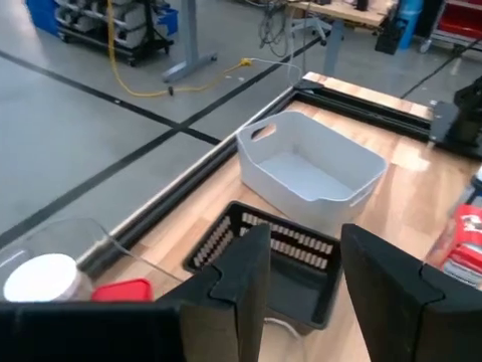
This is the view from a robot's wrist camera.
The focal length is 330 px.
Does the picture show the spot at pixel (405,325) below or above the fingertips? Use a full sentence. The spot at pixel (405,325) appears below the fingertips in the picture.
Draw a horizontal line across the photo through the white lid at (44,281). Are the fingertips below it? No.
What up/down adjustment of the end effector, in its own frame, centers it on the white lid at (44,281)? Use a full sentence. The TCP, moving up or down in the gripper's own frame to center on the white lid at (44,281), needs to go 0.093 m down.
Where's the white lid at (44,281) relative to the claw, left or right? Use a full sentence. To line up with the white lid at (44,281), the gripper must shift left.
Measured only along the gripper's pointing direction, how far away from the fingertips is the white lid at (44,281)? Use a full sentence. The fingertips would draw even with the white lid at (44,281) after a forward move of 0.101 m.
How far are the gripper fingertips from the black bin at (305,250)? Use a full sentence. The separation between the fingertips and the black bin at (305,250) measures 0.296 m.
